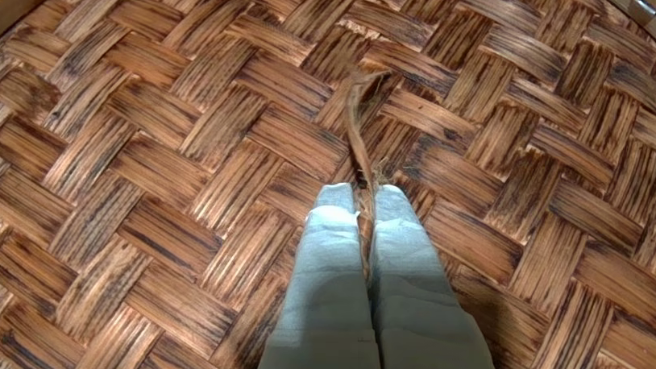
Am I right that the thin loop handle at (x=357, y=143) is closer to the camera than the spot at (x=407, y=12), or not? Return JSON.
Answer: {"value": true}
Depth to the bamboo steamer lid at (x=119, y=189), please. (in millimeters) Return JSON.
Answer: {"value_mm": 135}
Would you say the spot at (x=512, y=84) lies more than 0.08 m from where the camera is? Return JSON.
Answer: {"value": true}
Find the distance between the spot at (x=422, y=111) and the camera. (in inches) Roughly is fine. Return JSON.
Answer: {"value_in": 6}
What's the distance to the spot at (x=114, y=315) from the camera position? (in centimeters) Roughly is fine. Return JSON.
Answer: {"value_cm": 12}
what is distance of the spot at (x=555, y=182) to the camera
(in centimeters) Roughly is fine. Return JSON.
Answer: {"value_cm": 14}
